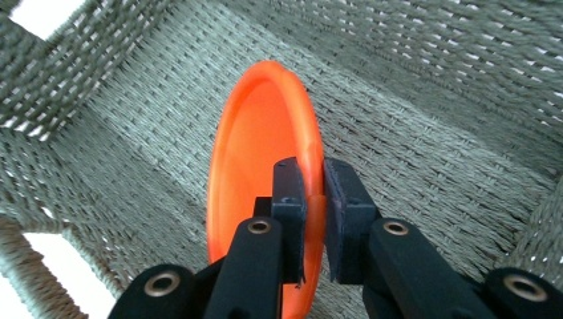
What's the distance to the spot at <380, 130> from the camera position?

23.3cm

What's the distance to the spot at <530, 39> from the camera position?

16.0cm

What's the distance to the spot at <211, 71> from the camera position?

28.2cm

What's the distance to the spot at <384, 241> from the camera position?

6.3cm

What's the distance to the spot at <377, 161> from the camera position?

22.6cm

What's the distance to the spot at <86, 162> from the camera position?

28.0cm

